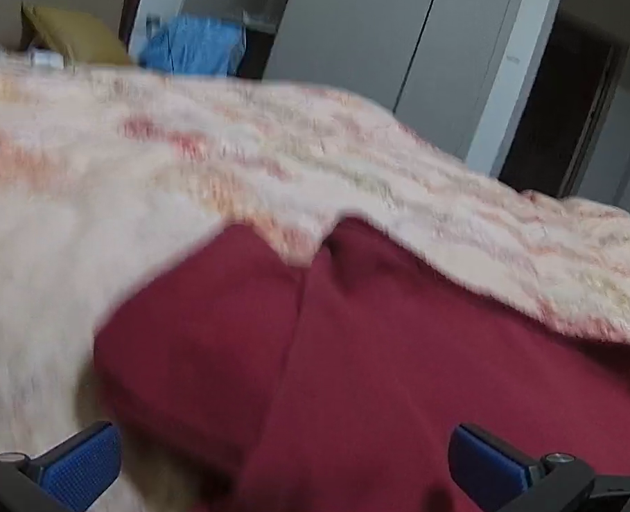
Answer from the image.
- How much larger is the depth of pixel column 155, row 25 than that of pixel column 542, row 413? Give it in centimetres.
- Approx. 218 cm
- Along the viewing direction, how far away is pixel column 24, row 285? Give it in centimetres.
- Approx. 21 cm
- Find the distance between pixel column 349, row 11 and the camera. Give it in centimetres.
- Approx. 271 cm
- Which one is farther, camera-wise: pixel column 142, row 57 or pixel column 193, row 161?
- Pixel column 142, row 57
